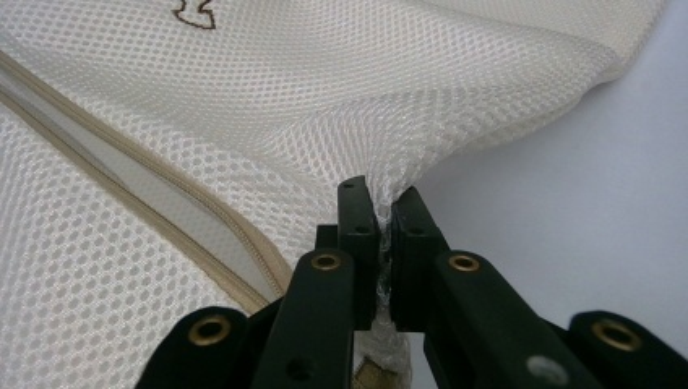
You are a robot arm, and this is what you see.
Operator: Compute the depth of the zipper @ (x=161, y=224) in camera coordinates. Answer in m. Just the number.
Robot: 0.131
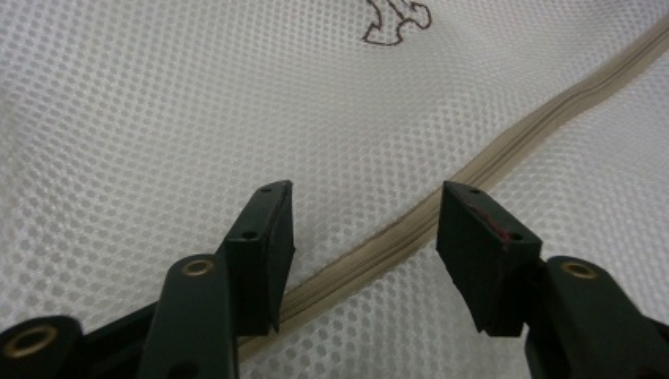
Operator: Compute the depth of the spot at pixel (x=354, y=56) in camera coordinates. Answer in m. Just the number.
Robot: 0.176
